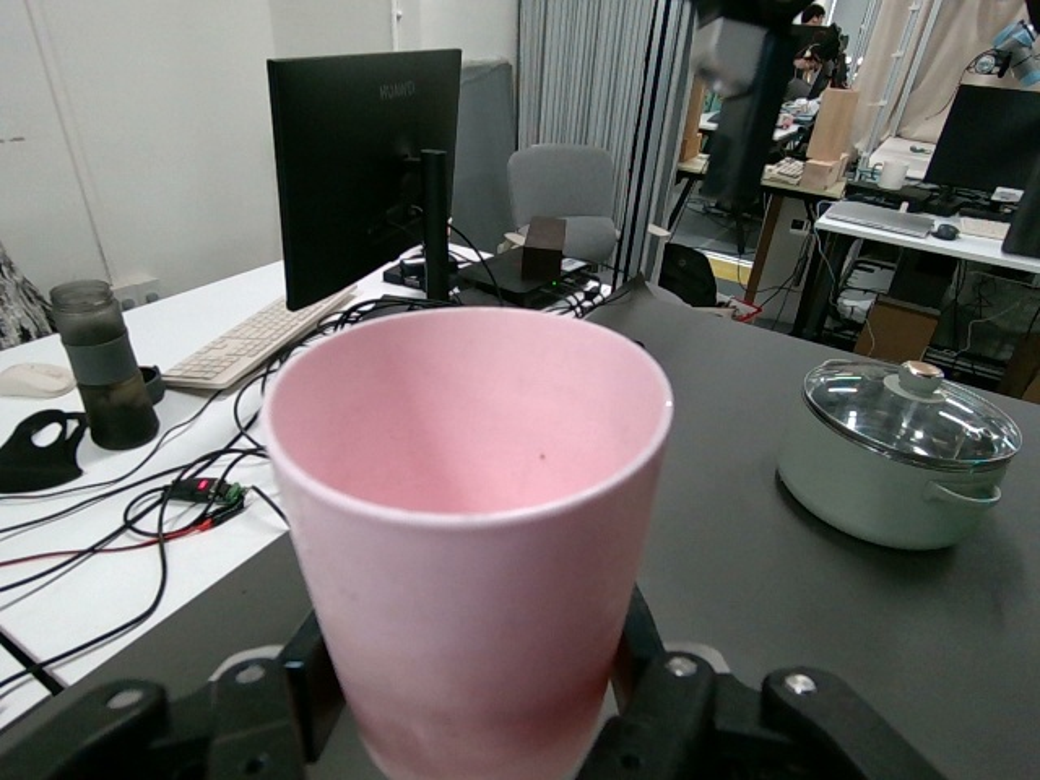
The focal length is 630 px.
Making a two-panel strip of the dark bottle near <88, 317> and the cup near <467, 455> arranged as they are in the photo, which panel goes on the right, the dark bottle near <88, 317> or the cup near <467, 455>?
the cup
Which way does the monitor near <363, 122> slide in the picture if it's pulled away from the dark bottle near <88, 317>, left or right?
right
